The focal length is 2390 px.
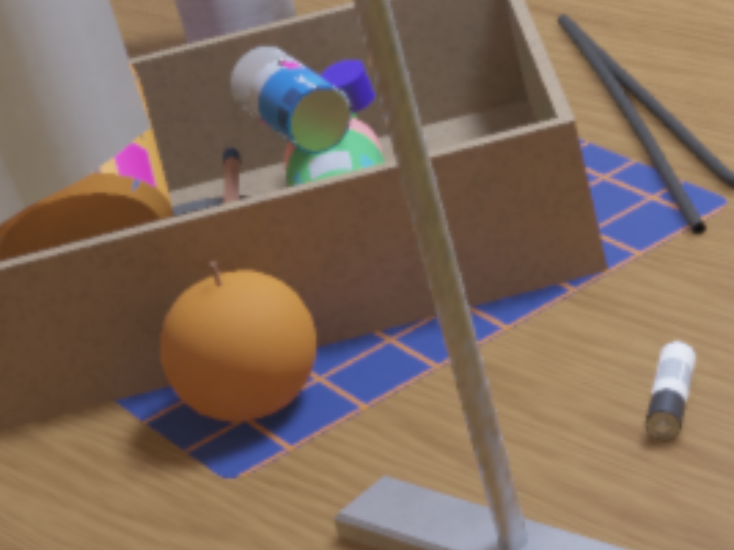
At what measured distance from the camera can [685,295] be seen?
1.019 m

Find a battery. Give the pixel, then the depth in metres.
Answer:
(669,391), 0.928 metres

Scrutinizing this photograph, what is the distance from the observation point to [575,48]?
127.6 cm

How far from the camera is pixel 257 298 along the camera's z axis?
0.990 meters

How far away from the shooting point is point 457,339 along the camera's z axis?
0.824 metres

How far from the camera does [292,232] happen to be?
3.384 feet

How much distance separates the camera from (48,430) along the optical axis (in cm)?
105.3

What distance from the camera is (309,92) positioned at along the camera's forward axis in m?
1.096

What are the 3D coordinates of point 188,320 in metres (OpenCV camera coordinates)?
(-0.073, 0.019, 0.990)

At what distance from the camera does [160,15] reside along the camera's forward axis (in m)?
1.466

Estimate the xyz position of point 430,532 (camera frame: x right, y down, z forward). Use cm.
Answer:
(2.3, 9.5, 88.9)
